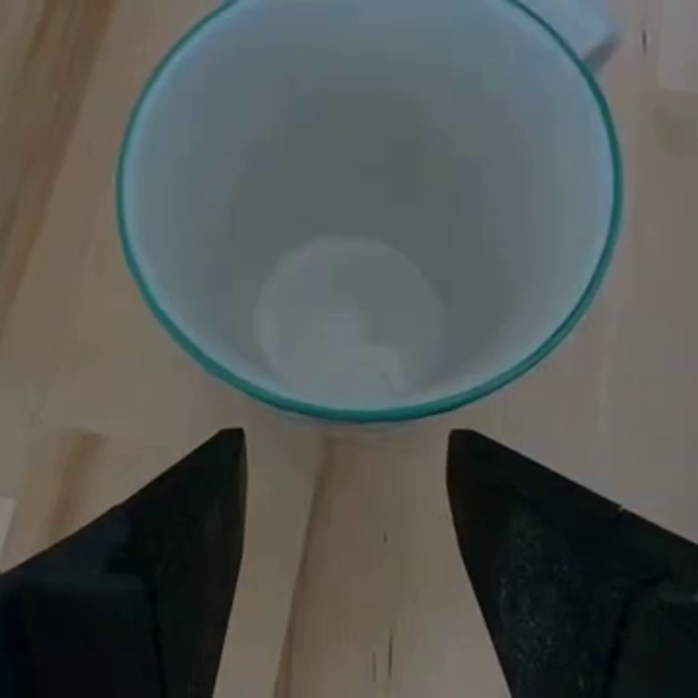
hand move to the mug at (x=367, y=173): Right: 1 centimetre, then up: 4 centimetres, then forward: 8 centimetres
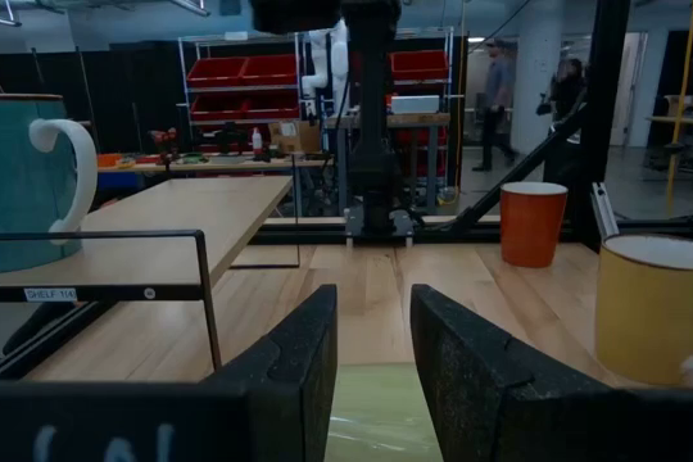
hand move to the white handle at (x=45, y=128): Left: 21 centimetres, then up: 3 centimetres, then forward: 19 centimetres
